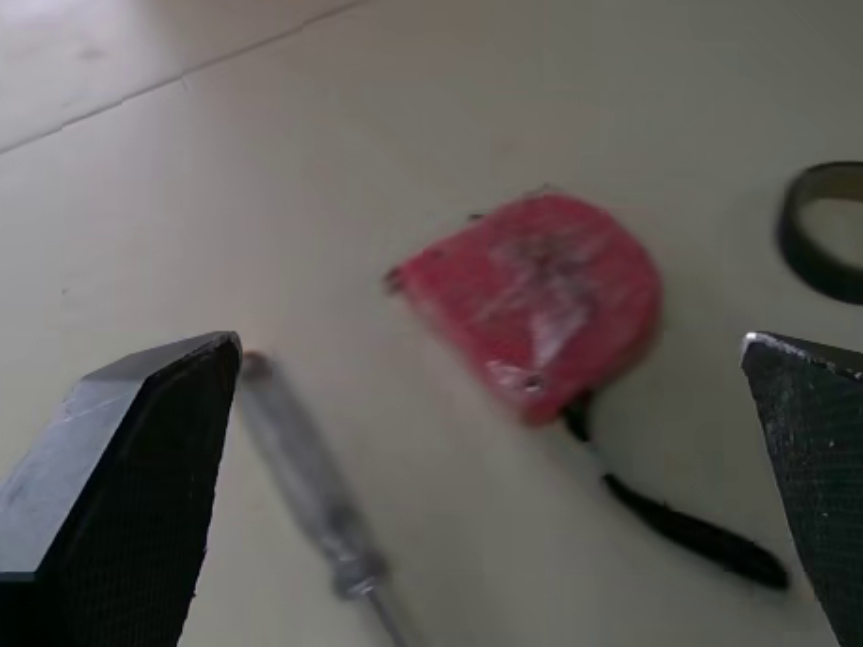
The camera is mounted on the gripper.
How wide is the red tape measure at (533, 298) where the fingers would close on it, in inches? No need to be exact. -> 2 inches
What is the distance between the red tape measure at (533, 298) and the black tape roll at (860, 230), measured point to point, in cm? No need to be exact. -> 10 centimeters
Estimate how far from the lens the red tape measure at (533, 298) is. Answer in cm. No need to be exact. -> 19 centimeters
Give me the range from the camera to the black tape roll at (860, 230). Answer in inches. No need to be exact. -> 8 inches
